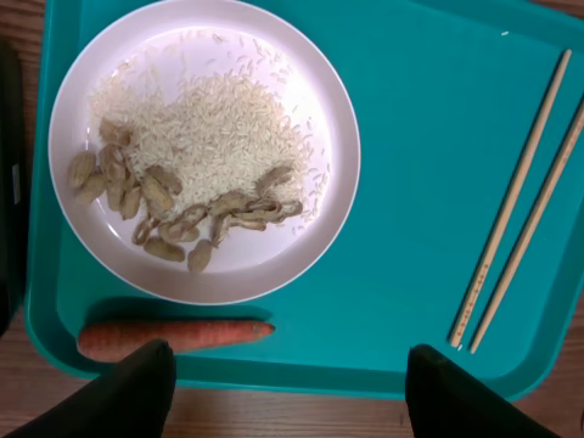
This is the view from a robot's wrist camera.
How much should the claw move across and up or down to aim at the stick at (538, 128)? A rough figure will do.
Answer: 185 millimetres to the right, 4 millimetres up.
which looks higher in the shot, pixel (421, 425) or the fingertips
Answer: The fingertips.
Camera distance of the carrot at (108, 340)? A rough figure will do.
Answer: 254 millimetres.
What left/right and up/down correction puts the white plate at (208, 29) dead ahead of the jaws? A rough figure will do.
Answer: 49 millimetres to the left, 71 millimetres up.
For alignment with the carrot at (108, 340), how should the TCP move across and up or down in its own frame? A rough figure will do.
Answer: 117 millimetres to the left, 109 millimetres down.
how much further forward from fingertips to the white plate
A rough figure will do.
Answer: 189 millimetres.
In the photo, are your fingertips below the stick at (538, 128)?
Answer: Yes.
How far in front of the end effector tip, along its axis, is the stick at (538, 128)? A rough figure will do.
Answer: 224 millimetres.
